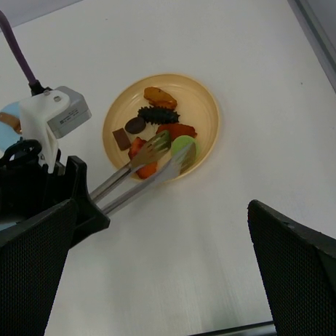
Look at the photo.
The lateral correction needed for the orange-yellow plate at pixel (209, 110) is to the right.
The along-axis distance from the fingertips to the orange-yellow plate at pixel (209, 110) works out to 28.7 cm.
